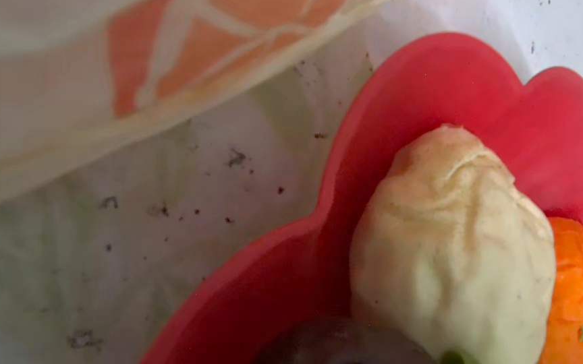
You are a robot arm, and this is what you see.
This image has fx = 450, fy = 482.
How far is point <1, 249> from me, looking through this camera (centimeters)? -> 11.7cm
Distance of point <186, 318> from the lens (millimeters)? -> 83mm
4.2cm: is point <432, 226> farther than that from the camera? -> yes
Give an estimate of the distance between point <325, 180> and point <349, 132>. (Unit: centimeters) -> 1.1cm
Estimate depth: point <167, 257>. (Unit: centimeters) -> 13.4cm
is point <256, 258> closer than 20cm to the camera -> yes
